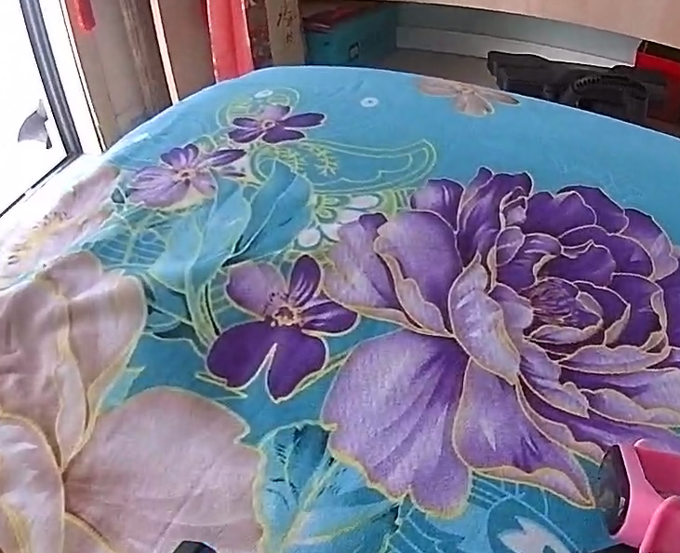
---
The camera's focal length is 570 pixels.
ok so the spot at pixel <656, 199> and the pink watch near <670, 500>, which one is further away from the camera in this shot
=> the spot at pixel <656, 199>
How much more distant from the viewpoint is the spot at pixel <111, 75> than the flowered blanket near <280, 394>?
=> 44.5 inches
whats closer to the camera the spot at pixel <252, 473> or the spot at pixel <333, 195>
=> the spot at pixel <252, 473>
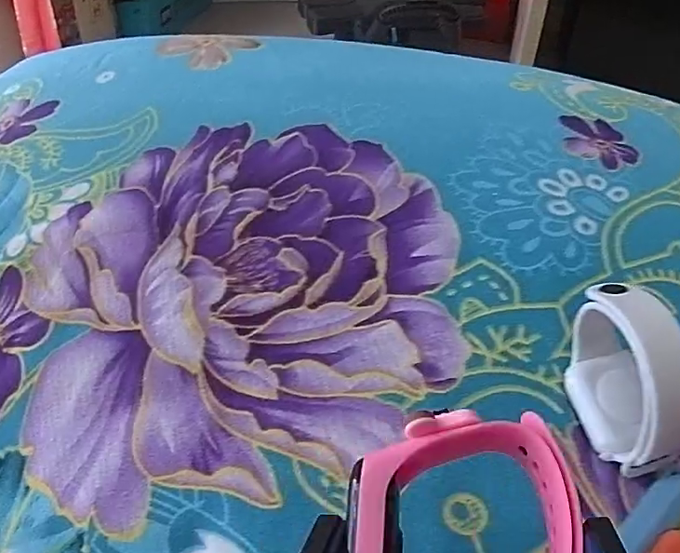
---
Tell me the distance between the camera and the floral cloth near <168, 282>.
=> 9.1 inches
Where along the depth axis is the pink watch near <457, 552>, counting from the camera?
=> 6.0 inches
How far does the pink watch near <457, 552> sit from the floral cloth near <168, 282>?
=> 6.0 inches
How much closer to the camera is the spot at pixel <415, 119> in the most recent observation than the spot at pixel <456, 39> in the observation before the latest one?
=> 51.5 inches
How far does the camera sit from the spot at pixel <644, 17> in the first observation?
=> 44.6 inches
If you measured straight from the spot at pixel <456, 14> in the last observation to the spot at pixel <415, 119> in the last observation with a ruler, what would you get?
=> 29.9 inches
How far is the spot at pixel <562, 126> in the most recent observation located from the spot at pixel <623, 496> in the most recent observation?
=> 8.0 inches
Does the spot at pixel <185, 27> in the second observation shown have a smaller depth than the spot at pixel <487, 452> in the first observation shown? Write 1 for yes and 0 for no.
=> 0
